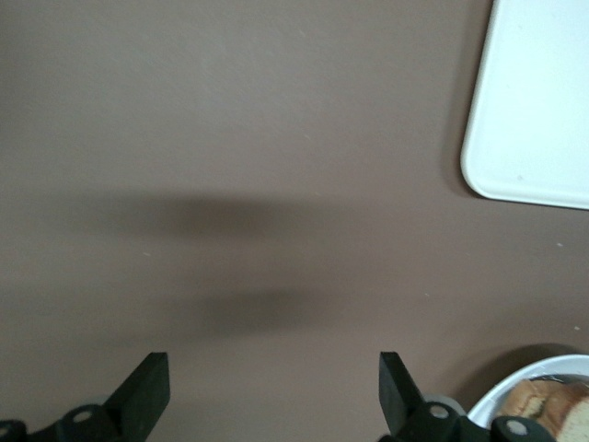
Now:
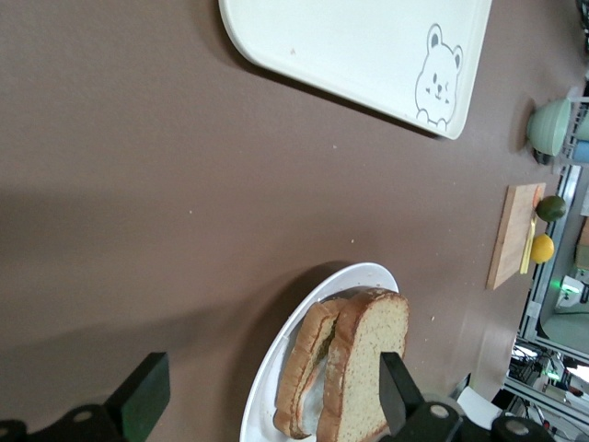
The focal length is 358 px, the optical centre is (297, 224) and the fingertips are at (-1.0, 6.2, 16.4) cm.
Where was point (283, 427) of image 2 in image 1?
out of view
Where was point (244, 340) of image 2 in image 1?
[456, 390]
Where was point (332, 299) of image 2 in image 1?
[544, 380]
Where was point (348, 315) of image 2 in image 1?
[558, 400]
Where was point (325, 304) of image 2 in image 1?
[535, 383]
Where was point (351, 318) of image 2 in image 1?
[561, 404]
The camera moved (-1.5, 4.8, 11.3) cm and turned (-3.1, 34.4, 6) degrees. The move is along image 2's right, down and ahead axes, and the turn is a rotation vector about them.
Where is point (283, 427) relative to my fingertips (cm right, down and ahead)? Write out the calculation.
In image 1: out of view, so can't triangulate
Depth ≈ 29.3 cm
Right of the camera ≈ -1.1 cm
Down from the camera ≈ 16.8 cm
From the fingertips = (right, down, depth) − fingertips = (-1.1, 16.8, 29.3) − (-1.0, 6.2, 16.4) = (-0.1, 10.6, 12.9) cm
Between the fingers? no
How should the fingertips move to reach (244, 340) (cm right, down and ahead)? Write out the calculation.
In image 1: (456, 390)
Lens distortion: small, but the shift is too small to rely on once the turn is undone
Depth ≈ 26.9 cm
Right of the camera = (x − centre x) × depth ÷ focal length = (244 − 297) × 26.9 ÷ 358 = -4.0 cm
Down from the camera = (y − centre y) × depth ÷ focal length = (340 − 224) × 26.9 ÷ 358 = 8.7 cm
From the fingertips = (right, down, depth) − fingertips = (-4.0, 8.7, 26.9) − (-1.0, 6.2, 16.4) = (-3.0, 2.5, 10.5) cm
Between the fingers? no
